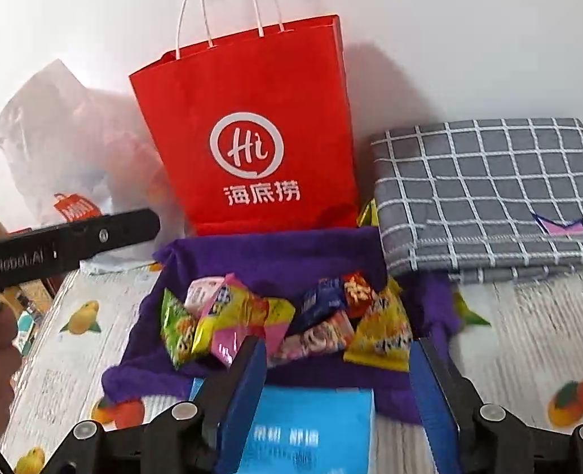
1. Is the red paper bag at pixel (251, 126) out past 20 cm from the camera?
yes
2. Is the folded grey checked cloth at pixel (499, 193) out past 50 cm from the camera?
no
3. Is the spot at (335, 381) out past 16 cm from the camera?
yes
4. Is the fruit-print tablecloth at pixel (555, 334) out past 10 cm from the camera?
yes
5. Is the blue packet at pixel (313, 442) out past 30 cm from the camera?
no
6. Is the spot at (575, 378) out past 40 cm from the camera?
no
